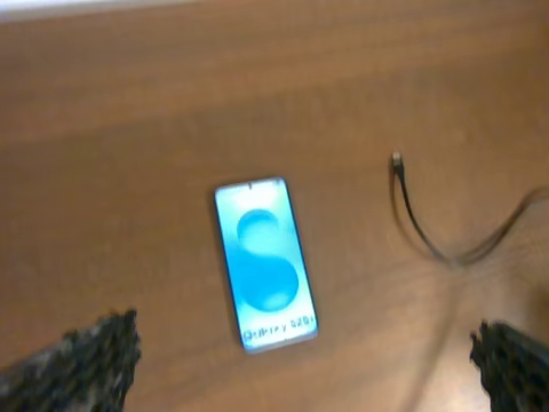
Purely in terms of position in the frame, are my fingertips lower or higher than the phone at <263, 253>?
lower
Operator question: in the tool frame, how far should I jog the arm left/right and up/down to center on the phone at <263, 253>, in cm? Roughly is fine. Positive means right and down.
[-5, 13]
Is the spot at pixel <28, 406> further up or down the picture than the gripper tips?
down
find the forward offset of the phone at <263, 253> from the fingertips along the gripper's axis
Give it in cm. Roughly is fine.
24
